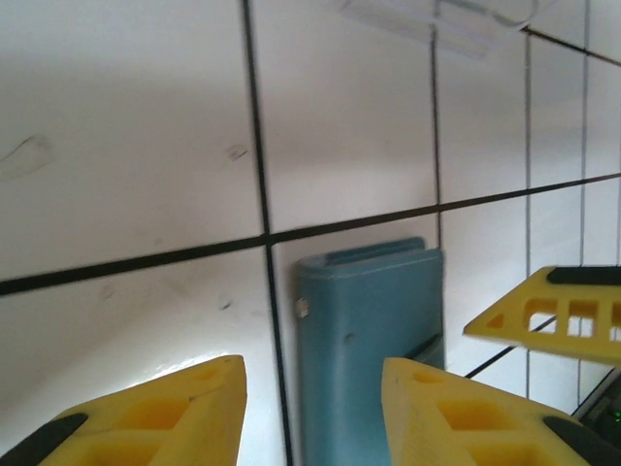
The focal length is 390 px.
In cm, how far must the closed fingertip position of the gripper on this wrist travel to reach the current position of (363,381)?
4.9

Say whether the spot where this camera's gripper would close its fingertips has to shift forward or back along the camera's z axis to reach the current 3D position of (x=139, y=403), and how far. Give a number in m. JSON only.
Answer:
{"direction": "back", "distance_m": 0.024}

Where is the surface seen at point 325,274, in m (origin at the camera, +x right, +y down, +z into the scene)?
(0.006, 0.013, 0.126)

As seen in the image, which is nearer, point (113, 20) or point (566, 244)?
point (113, 20)

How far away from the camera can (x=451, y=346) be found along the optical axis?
20.7 centimetres

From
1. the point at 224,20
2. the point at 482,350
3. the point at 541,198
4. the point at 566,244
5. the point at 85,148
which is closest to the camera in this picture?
the point at 85,148

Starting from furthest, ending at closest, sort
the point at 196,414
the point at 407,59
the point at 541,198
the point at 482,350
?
the point at 541,198 → the point at 482,350 → the point at 407,59 → the point at 196,414

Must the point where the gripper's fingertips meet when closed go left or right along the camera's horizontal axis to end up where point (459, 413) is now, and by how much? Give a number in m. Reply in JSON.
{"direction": "right", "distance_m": 0.026}

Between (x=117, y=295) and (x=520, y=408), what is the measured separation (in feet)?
0.32

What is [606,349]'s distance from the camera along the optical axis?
104 millimetres

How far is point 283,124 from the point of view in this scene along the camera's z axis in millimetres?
134

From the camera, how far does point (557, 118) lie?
271mm

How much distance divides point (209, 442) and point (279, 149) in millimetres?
95

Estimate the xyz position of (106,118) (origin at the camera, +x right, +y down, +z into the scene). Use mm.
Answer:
(-54, -31, 101)

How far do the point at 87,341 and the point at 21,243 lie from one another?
0.098 feet

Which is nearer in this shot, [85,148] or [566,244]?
[85,148]

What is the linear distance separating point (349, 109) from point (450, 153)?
71 mm

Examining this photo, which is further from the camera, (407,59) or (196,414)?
(407,59)

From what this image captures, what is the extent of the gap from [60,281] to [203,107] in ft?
0.20

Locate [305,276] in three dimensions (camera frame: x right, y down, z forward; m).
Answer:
(-0.001, 0.014, 0.132)

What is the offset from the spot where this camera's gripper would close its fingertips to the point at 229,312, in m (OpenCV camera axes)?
(-0.027, -0.009, 0.032)

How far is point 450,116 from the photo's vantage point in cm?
19.3

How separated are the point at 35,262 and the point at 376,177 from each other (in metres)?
0.12

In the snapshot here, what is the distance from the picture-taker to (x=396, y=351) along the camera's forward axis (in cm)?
14.6

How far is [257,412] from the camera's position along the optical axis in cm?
13.5

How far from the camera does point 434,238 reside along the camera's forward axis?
7.53 inches

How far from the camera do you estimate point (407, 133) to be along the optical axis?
174 millimetres
